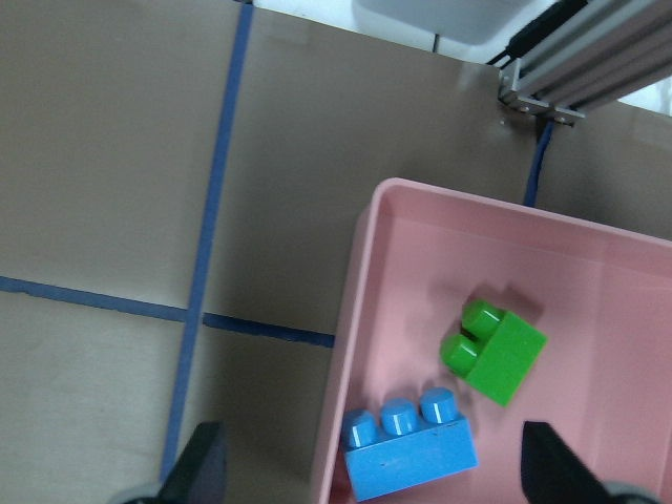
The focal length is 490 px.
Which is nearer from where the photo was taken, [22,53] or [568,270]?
[22,53]

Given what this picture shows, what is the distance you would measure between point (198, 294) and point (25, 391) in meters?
0.142

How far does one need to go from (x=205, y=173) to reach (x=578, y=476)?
0.317 meters

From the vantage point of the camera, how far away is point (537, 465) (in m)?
0.133

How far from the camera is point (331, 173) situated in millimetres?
377

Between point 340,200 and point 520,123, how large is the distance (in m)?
0.159

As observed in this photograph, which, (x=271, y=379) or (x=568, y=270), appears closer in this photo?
(x=271, y=379)

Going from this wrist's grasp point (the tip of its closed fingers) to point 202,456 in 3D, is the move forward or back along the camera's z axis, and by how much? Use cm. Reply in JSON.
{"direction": "back", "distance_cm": 3.7}

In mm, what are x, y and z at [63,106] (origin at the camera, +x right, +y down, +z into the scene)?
(-199, -107, 352)

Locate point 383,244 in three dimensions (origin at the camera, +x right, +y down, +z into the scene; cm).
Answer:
(3.5, -0.8, 38.1)

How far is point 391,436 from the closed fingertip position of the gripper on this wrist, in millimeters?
214

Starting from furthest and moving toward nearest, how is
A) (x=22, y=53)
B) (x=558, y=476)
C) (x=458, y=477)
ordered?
1. (x=458, y=477)
2. (x=22, y=53)
3. (x=558, y=476)

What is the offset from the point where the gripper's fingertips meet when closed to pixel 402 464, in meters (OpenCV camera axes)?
(0.034, 0.096, 0.195)

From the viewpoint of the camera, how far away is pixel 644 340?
0.411m

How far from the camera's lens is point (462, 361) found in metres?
0.359

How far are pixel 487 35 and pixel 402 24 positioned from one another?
0.073m

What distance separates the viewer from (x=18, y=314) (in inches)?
13.84

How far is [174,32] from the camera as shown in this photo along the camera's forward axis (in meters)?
0.360

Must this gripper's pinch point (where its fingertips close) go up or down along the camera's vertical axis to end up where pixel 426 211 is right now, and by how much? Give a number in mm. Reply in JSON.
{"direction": "up", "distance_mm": 87}

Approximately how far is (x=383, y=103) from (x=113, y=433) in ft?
1.060

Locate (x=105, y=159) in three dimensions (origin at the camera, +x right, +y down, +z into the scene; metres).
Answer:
(-0.171, -0.070, 0.357)

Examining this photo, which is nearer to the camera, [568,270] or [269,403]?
[269,403]

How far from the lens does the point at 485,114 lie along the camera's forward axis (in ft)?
1.280

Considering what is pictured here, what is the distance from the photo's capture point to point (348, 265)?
380 millimetres

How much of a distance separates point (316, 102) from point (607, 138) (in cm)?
24.3

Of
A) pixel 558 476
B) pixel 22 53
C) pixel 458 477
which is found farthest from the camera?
pixel 458 477

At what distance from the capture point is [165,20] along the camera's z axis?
35.9 centimetres
